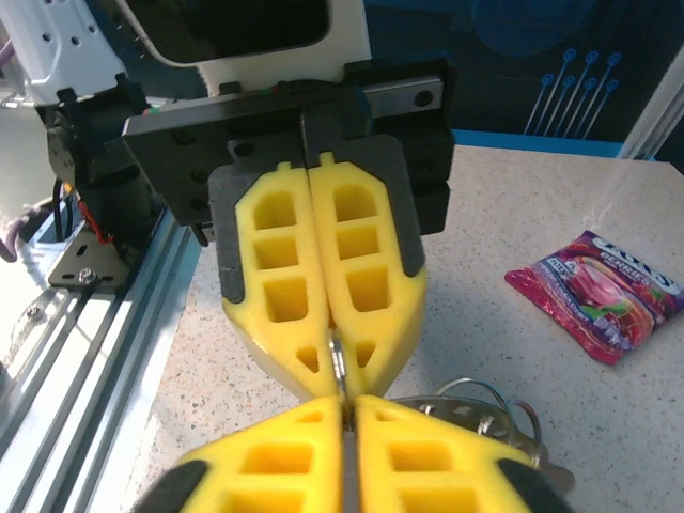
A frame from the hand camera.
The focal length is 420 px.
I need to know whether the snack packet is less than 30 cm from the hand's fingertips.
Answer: no
